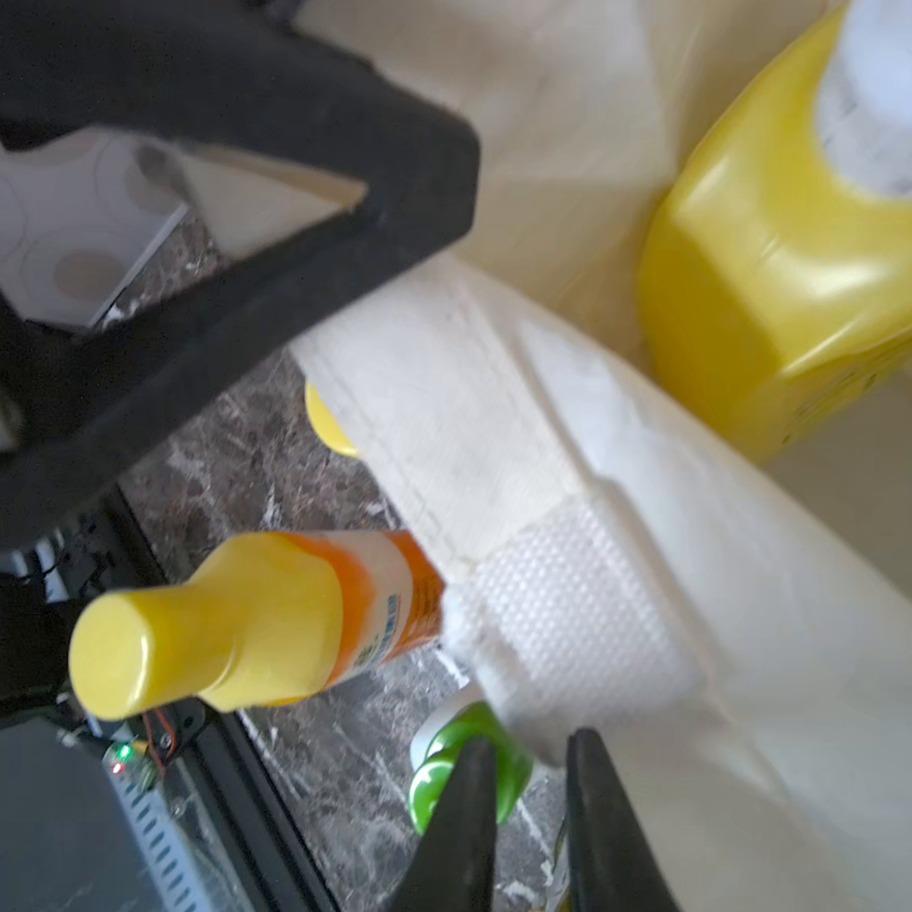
Input: What forward advance puts the fingertips level with the squat yellow plastic pump bottle located at column 834, row 265 in millimeters?
Output: 53 mm
Input: Please report the left/right offset of the squat yellow plastic pump bottle located at column 834, row 265 from the gripper. (in millimeters)
Output: Right: 63 mm
